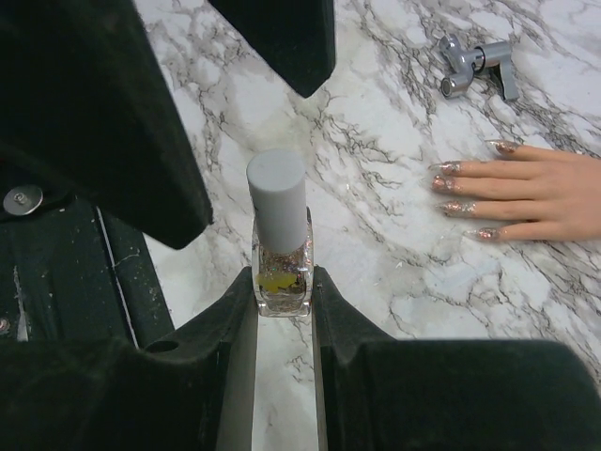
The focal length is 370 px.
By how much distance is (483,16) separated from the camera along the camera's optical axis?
0.450 metres

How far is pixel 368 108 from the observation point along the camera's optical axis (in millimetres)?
367

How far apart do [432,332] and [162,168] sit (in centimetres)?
25.9

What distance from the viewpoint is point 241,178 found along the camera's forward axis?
32.2 centimetres

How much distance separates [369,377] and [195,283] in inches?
9.85

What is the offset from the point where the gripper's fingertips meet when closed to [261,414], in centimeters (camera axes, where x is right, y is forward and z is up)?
(-2.1, 8.9, -10.2)

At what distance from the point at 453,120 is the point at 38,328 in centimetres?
39.5

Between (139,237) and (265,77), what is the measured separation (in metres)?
0.207

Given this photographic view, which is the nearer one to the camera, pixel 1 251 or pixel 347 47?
pixel 1 251

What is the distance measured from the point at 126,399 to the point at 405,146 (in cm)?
34.3

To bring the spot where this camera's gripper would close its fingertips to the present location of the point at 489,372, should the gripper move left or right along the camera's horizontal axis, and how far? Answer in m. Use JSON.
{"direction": "right", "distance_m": 0.023}

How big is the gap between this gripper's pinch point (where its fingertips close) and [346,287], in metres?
0.139

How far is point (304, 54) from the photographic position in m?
0.100

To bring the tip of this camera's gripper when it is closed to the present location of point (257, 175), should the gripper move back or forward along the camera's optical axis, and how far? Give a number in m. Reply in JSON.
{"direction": "back", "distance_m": 0.054}

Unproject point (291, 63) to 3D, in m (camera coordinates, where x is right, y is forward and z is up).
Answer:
(-0.003, 0.103, 0.046)

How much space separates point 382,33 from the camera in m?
0.424

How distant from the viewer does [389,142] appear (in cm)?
34.8

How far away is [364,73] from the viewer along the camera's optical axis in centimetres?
39.2

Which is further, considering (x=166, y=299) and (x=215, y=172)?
(x=215, y=172)

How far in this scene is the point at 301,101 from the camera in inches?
14.51

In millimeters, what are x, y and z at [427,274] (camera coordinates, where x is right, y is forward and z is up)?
(97, 288, -37)

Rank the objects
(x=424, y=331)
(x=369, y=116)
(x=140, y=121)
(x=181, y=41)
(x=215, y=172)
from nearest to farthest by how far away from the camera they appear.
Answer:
(x=140, y=121) → (x=424, y=331) → (x=215, y=172) → (x=369, y=116) → (x=181, y=41)

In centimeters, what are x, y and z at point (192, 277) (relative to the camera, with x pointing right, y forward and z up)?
(-8.3, 27.9, -3.8)

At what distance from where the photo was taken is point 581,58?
421 mm

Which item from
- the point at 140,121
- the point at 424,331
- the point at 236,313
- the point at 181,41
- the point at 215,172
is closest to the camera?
the point at 140,121

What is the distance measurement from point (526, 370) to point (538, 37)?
1.762ft

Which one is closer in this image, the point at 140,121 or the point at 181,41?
the point at 140,121
